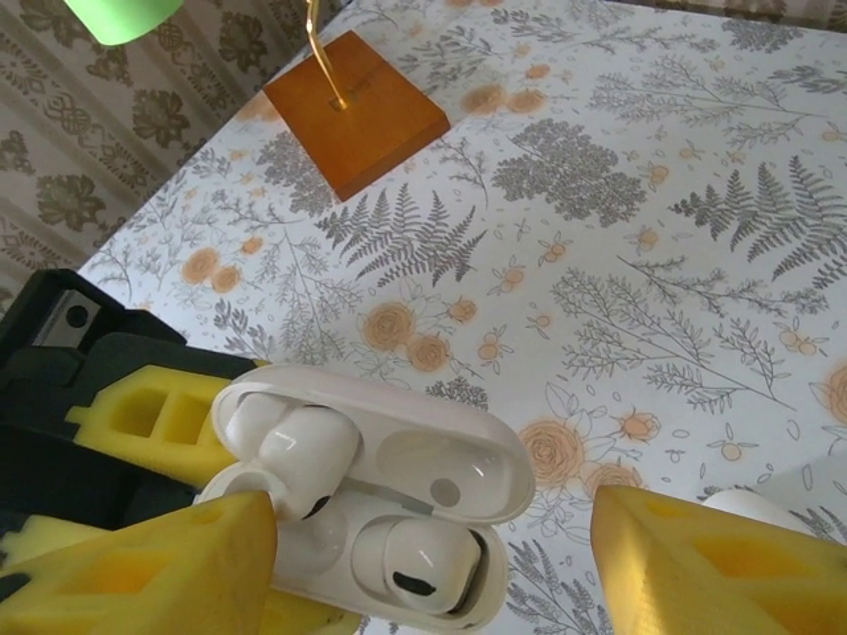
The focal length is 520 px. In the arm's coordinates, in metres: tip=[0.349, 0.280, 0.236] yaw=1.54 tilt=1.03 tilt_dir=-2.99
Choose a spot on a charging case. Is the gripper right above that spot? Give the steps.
Charging case: at (444, 470)
Spot straight below the gripper: (453, 526)
Gap right in the image ≈ 0.001 m
Gap up in the image ≈ 0.010 m
Image right, in the arm's axes = (cos(yaw), sin(yaw)) = (cos(1.54), sin(1.54)) = (0.031, 1.000)
Image up, in the arm's axes = (-sin(yaw), cos(yaw)) = (-1.000, 0.031)
Move = gap right × image right + gap up × image up = 0.001 × (0.031, 1.000) + 0.010 × (-1.000, 0.031) = (-0.010, 0.001) m
Goal = tip + move = (0.349, 0.280) + (-0.010, 0.001) = (0.339, 0.281) m
Distance to move = √((-0.010)² + 0.001²) = 0.010 m
Lined up (within 0.02 m)? 0.010 < 0.02, so yes
